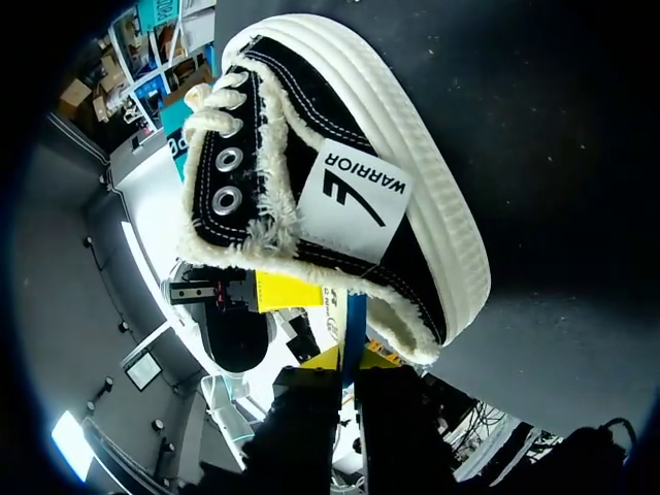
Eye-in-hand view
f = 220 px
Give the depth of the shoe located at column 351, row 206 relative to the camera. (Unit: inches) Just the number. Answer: 2.8
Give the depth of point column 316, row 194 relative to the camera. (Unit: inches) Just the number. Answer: 2.7
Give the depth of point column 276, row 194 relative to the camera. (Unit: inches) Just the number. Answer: 2.7
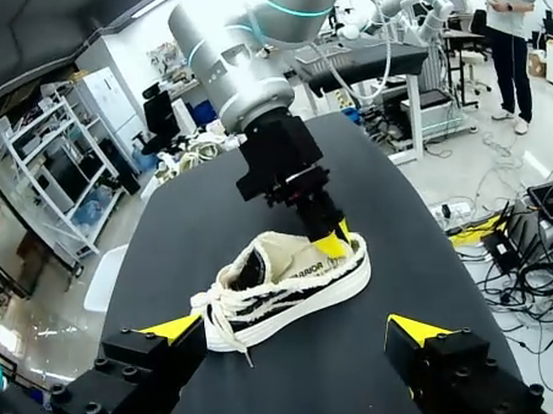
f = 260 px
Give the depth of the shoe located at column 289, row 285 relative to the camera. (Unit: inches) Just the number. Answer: 10.2
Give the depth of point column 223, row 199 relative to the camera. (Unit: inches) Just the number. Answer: 23.5
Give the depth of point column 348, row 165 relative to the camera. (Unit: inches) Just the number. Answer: 20.0
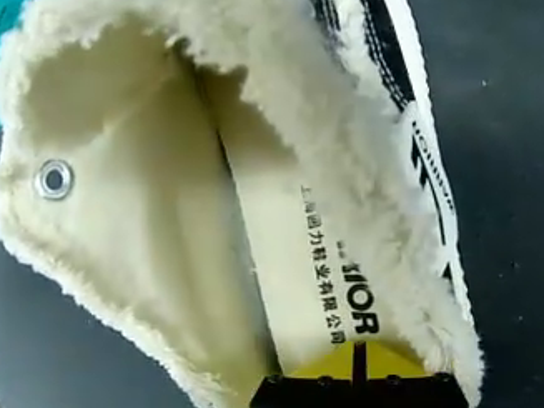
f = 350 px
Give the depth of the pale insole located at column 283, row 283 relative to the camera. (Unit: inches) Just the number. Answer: 4.2
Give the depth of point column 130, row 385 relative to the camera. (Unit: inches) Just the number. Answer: 7.1
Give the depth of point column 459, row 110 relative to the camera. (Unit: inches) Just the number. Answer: 4.4
